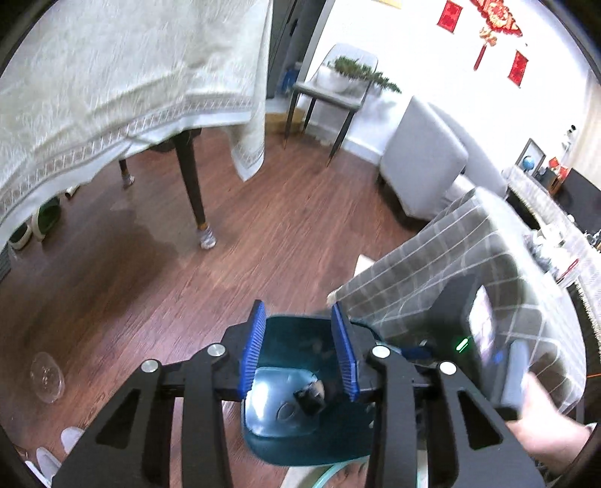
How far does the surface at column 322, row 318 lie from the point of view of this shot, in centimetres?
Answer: I'd estimate 34.1cm.
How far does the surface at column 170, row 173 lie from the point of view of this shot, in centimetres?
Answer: I'd estimate 91.4cm.
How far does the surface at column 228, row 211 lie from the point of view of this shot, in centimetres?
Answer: I'd estimate 85.6cm.
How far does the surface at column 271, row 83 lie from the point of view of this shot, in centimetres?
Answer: I'd estimate 213.9cm.
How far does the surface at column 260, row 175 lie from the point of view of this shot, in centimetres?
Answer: I'd estimate 108.4cm.
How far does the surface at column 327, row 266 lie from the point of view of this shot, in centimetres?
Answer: I'd estimate 81.1cm.
